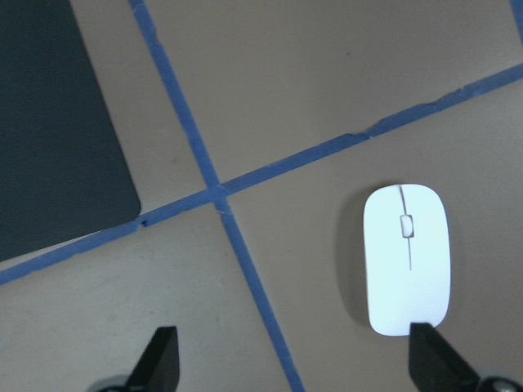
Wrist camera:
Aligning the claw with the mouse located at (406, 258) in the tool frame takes 85 mm right and 7 mm up.
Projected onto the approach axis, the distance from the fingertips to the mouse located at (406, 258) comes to 98 mm.
